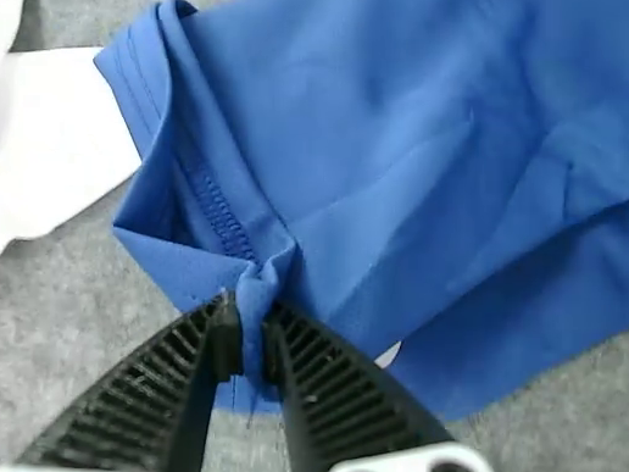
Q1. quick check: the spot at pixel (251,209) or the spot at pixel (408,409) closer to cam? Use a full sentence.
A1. Out of the spot at pixel (251,209) and the spot at pixel (408,409), closest to the camera is the spot at pixel (408,409).

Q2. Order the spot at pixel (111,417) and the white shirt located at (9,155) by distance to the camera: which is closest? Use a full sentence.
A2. For the spot at pixel (111,417) versus the white shirt located at (9,155), closer to the camera is the spot at pixel (111,417).

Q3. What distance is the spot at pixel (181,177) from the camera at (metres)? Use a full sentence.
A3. The spot at pixel (181,177) is at a depth of 0.169 m.

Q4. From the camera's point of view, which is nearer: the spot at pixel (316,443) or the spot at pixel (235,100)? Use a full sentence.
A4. When the spot at pixel (316,443) and the spot at pixel (235,100) are compared by distance to the camera, the closer is the spot at pixel (316,443).

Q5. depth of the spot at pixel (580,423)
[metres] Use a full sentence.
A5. The depth of the spot at pixel (580,423) is 0.191 m.

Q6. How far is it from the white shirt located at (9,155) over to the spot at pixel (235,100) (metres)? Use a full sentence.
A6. distance from the white shirt located at (9,155) to the spot at pixel (235,100) is roughly 0.088 m

